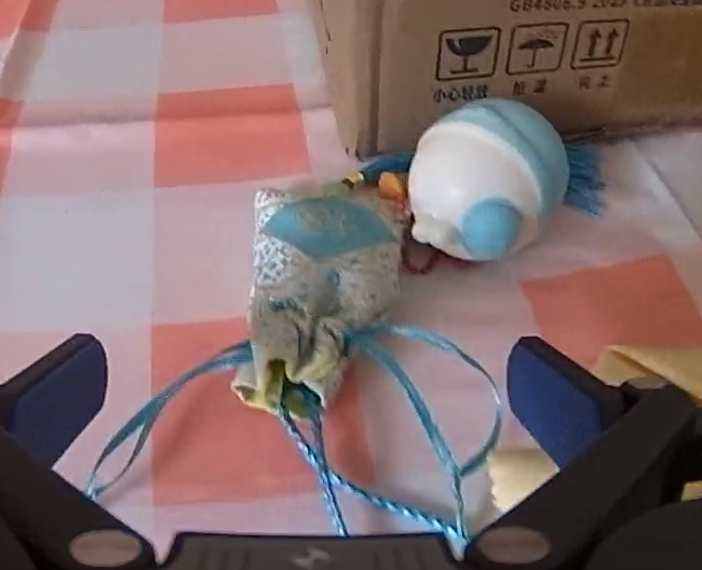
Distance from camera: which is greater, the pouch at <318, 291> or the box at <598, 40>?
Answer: The farther one is the box.
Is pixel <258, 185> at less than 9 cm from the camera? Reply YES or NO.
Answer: NO
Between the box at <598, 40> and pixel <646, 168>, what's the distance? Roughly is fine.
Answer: Best guess: 6 cm.
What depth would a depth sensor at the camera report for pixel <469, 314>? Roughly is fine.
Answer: The depth is 20 cm.
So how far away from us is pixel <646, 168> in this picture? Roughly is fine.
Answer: Maybe 24 cm.
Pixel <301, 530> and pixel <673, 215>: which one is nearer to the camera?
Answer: I'd say pixel <301, 530>.
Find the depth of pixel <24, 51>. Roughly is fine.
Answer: Looks like 27 cm.
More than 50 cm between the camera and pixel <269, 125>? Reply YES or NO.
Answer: NO
